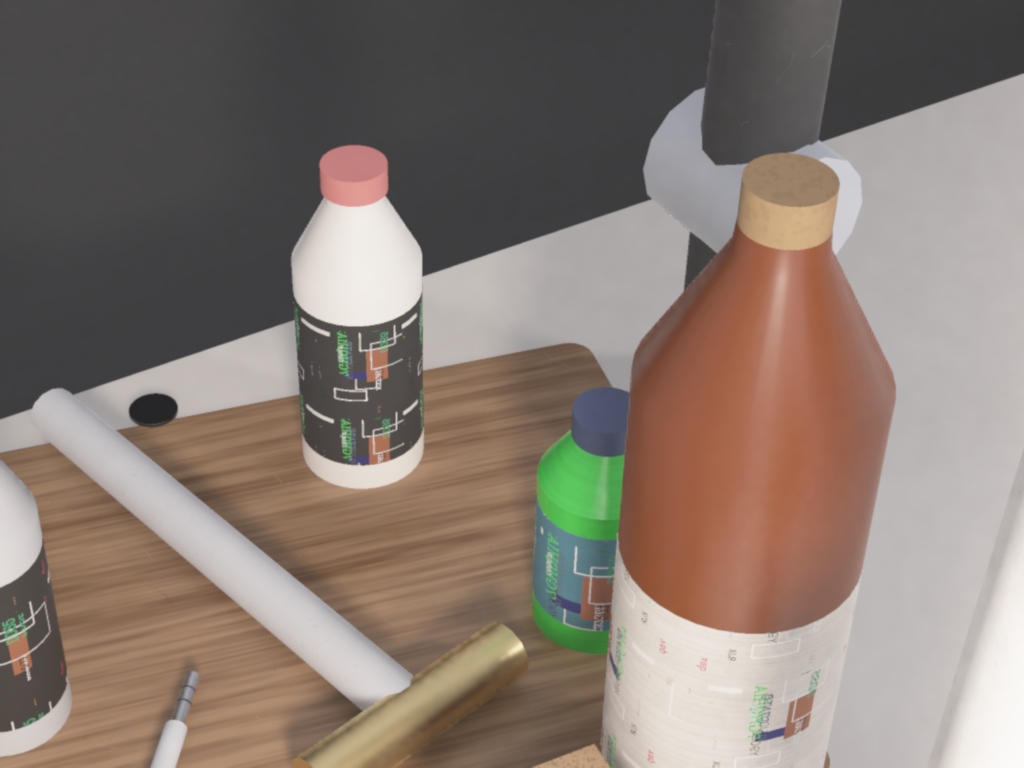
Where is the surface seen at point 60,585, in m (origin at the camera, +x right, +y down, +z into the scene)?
(-0.207, 0.092, 0.876)

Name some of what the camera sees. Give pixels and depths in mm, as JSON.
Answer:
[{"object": "coin", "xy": [153, 410], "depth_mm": 969}, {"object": "bottle", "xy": [580, 523], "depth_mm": 803}]

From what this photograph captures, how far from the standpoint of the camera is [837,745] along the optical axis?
816 mm

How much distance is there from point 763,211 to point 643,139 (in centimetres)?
97.6

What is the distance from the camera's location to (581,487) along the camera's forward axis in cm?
80.0

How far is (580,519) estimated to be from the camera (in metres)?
0.80

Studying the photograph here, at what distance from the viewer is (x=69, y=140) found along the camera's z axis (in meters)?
1.26

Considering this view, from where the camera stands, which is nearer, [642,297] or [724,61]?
[724,61]

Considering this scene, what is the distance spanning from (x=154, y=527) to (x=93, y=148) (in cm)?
45.7

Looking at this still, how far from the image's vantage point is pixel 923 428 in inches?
38.47

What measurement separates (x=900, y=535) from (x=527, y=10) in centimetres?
62.3

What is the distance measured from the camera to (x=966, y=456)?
0.96m

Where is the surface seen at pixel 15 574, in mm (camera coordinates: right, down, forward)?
(-193, 74, 744)

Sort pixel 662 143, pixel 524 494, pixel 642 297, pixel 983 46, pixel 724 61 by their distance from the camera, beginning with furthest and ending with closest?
pixel 983 46 → pixel 642 297 → pixel 524 494 → pixel 662 143 → pixel 724 61

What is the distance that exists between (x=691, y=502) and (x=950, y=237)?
1.764 ft

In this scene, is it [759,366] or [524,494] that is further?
[524,494]

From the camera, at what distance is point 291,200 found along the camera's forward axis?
1.39 m

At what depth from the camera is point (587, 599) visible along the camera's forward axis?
2.723 ft
